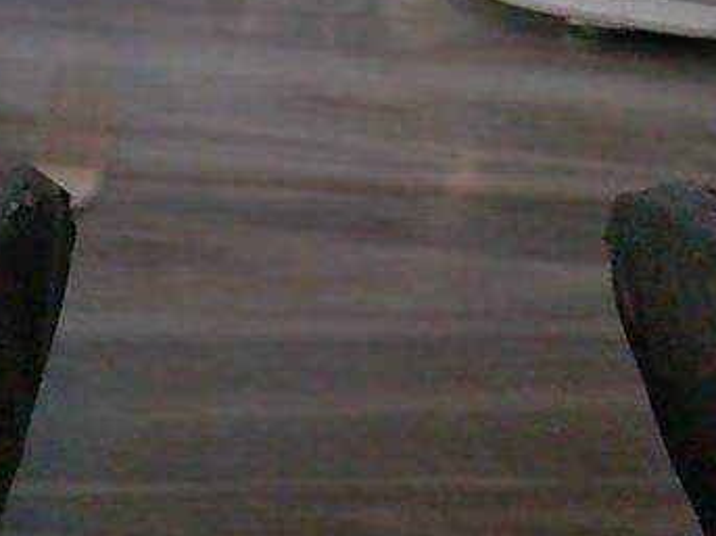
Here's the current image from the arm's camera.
Query: how far the surface at 243,42 from the surface at 683,265
No need to be exact.
Result: Approximately 35 cm.
Query: I need to know which is nearer the camera, the surface at 385,297 or the surface at 583,55.
Result: The surface at 385,297 is in front.
Query: At what distance from the camera does the surface at 243,42 appear? No need to be exact.
Result: I'd say 41 cm.
Query: Tell me the distance between the camera and the surface at 63,107. No need to be exact.
Result: That's 32 cm.
Query: For the surface at 470,476 and the surface at 683,265, how much farther from the camera is the first? No need to be exact.
Result: That's about 11 cm.
Query: Quick one: depth of the surface at 21,301? No need to be exact.
Result: 8 cm from the camera.
Query: Not the pixel distance, the real one: how far is the surface at 63,107 from the surface at 583,55? No need to be exact.
Result: Straight line: 28 cm.
